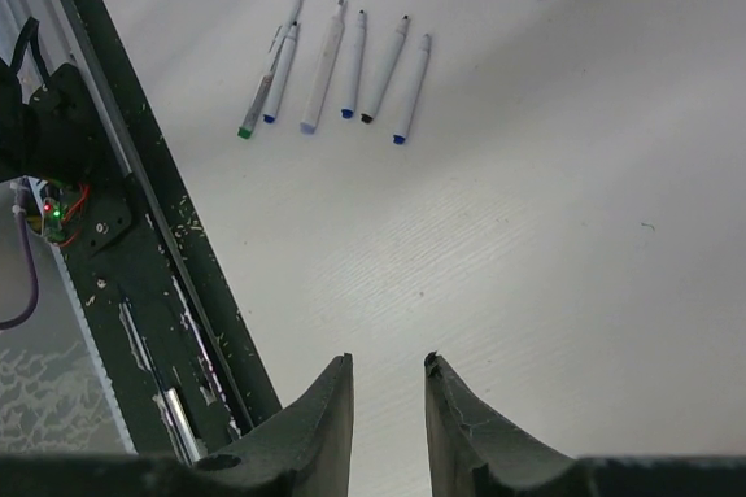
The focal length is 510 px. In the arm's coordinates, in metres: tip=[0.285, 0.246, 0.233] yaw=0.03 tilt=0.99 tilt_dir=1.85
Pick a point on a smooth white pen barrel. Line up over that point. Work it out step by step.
Smooth white pen barrel: at (388, 64)
Going straight down, the gripper lands at: (500, 345)
Error right in the picture ≈ -0.082 m
Error up in the picture ≈ 0.217 m
Picture right, in the arm's axes = (cos(yaw), sin(yaw)) = (cos(0.03), sin(0.03)) = (1.000, 0.030)
Picture up, in the arm's axes = (-sin(yaw), cos(yaw)) = (-0.030, 1.000)
Move = error right · picture right + error up · picture up = -0.082 · (1.000, 0.030) + 0.217 · (-0.030, 1.000) = (-0.089, 0.215) m
Goal = tip + move = (0.285, 0.246) + (-0.089, 0.215) = (0.196, 0.461) m
Length of the move = √((-0.089)² + 0.215²) = 0.233 m
Already lined up (within 0.02 m)? 0.233 ≥ 0.02, so no
